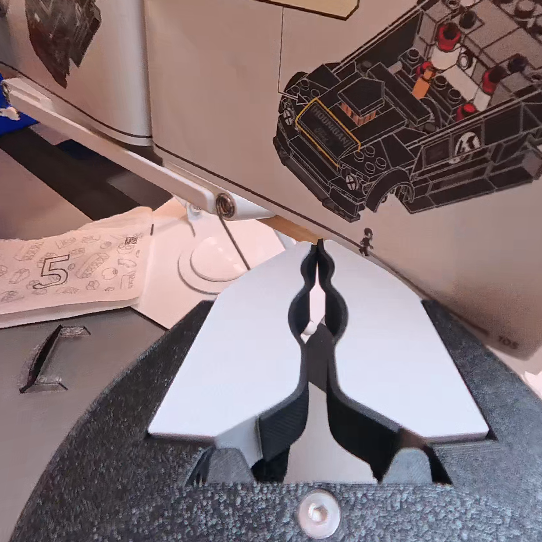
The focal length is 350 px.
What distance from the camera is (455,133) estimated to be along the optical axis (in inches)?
3.48

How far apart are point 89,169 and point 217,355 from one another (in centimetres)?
47.2

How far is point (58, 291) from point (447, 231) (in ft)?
1.09

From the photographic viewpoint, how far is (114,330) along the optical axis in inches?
12.44

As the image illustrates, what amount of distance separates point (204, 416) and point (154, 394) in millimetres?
12

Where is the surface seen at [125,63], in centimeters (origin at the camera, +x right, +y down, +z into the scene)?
(-6.3, -9.2, 16.6)

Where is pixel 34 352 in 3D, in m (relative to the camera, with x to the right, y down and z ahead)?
(-0.182, 0.064, 0.308)

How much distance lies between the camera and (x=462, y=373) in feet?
0.23

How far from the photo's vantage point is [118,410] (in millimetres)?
73

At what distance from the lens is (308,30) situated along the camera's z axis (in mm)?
108

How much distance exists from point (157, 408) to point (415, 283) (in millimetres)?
84

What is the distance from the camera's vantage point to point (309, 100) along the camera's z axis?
11.5 centimetres

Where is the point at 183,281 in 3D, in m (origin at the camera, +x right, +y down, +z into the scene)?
(-0.077, 0.009, 0.339)

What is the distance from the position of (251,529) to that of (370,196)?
94mm

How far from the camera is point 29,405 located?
0.920 ft

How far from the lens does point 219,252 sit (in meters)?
0.35

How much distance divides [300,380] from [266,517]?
2.7cm

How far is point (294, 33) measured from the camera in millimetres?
112
